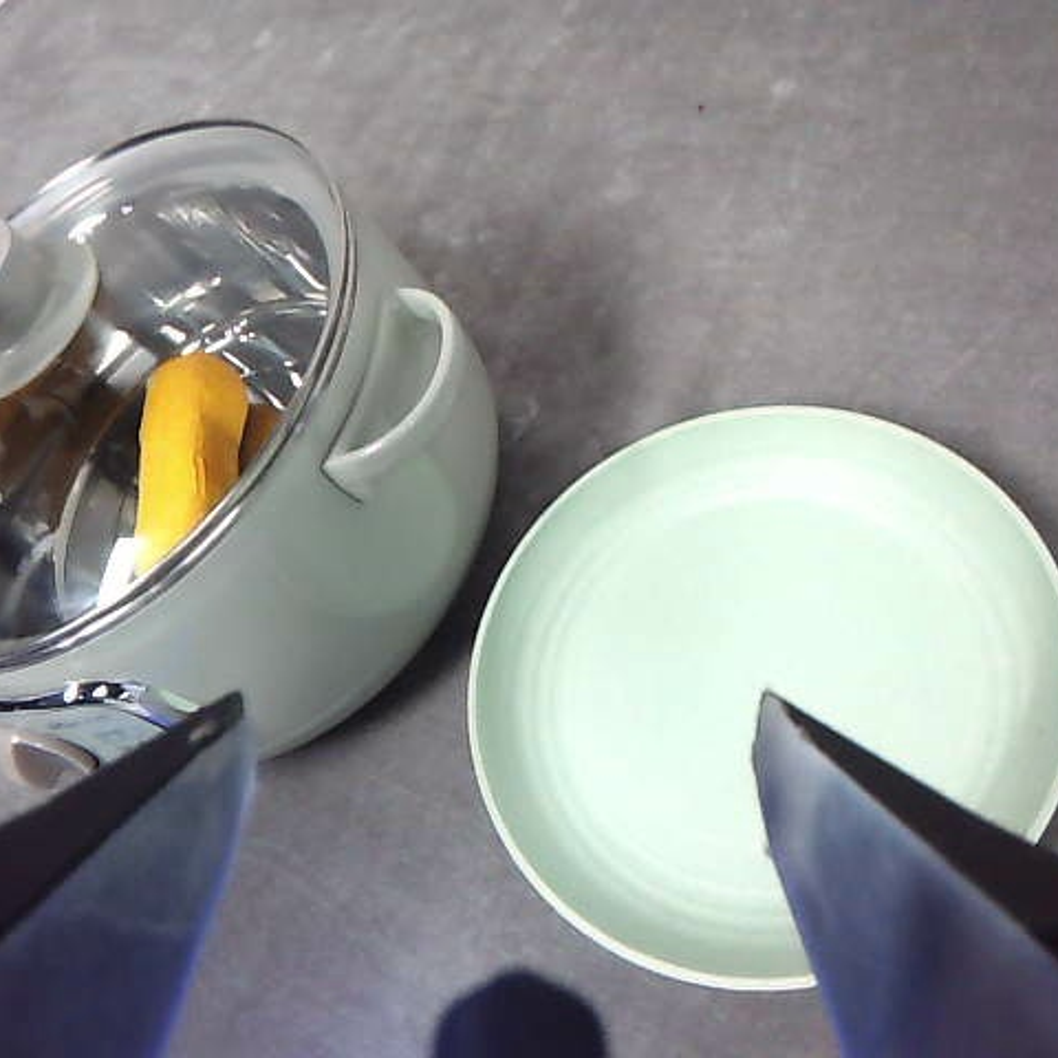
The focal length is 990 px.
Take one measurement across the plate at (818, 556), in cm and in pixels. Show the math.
Actual span ~ 19.7 cm
Edges: (510, 850), (1024, 516)
Span in pixels = sqrt((1024 - 510)**2 + (850 - 516)**2) = 613 px
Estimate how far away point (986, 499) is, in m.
0.321
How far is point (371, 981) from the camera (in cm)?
36.4
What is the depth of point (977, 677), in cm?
31.6
